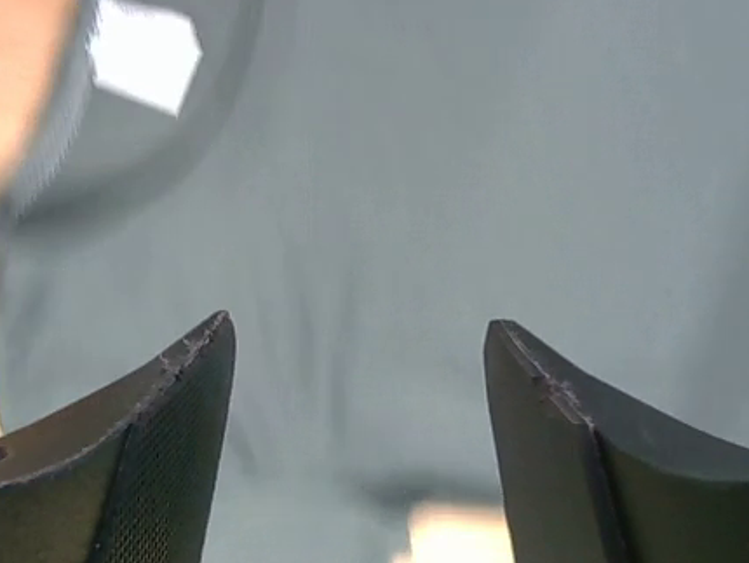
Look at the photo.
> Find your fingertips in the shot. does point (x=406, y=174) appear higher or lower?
higher
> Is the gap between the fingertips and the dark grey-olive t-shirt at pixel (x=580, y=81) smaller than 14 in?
yep
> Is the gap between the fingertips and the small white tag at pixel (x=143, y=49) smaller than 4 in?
nope
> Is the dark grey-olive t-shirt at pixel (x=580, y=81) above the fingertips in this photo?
yep
